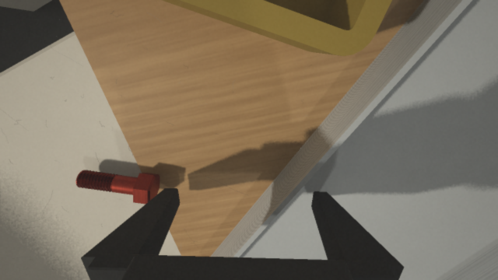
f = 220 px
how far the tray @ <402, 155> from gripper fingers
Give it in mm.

Approx. 88mm.

